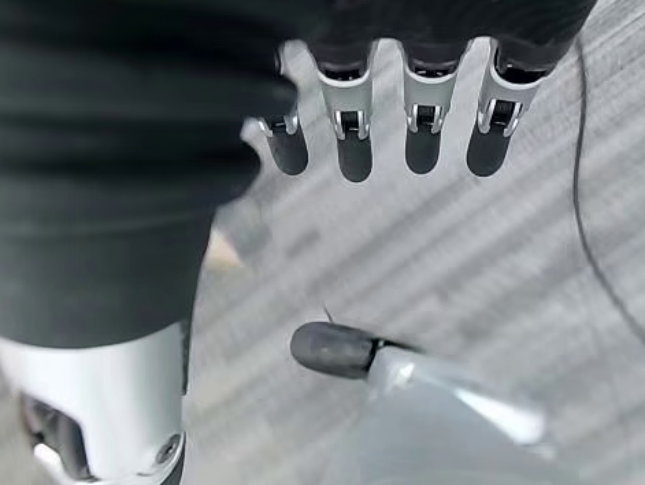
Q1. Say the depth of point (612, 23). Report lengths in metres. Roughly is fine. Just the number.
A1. 0.59

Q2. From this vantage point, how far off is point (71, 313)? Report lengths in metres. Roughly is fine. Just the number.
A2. 0.08

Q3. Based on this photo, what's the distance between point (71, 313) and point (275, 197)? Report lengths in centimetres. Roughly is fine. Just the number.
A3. 63

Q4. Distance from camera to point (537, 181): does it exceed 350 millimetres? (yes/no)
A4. Yes

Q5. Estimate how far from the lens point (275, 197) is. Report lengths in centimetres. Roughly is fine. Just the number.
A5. 70

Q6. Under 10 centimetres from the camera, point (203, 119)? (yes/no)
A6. Yes

